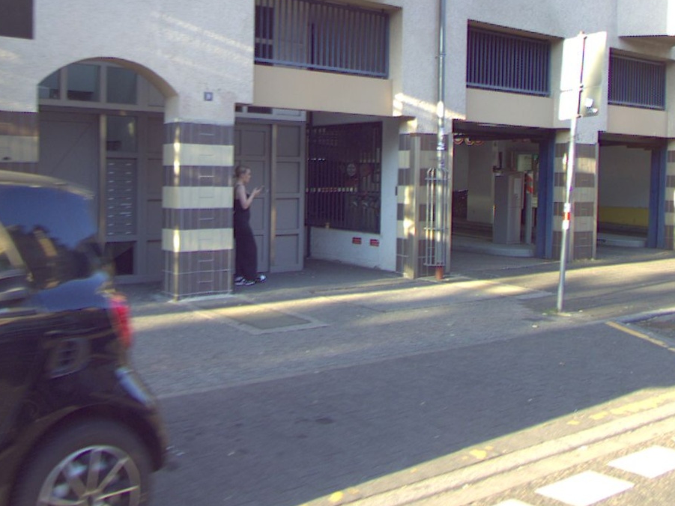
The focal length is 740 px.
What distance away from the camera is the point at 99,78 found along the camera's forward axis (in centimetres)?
1046

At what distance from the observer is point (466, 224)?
2007cm

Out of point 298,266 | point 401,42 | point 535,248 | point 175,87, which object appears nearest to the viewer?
point 175,87

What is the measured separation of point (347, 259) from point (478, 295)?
317 centimetres

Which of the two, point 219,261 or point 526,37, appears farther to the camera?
point 526,37

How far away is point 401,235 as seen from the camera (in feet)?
37.5

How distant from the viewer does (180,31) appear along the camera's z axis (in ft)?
27.1

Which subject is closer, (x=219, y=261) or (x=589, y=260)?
(x=219, y=261)

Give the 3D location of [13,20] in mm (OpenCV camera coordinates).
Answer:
(-2668, -1852, 5711)

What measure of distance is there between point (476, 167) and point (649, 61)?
18.4 feet

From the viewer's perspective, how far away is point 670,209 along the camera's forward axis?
1680 centimetres

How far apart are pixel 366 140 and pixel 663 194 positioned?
7760 millimetres

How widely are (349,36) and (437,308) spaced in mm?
5303

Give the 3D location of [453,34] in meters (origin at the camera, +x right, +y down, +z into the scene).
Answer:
(1.70, -3.16, 11.40)

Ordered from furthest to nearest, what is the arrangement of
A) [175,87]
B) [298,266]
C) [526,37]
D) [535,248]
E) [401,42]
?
[535,248]
[526,37]
[298,266]
[401,42]
[175,87]

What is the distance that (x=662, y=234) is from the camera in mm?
17001

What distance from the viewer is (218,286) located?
8937 millimetres

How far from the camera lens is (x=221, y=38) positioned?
8.63 m

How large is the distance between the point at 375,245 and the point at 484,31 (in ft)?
12.2

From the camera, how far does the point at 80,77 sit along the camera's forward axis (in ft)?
34.4

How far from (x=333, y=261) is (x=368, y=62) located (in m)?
3.17

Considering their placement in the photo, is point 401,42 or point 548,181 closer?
point 401,42

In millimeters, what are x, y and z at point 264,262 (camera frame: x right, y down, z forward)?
(-1108, 138, 11176)
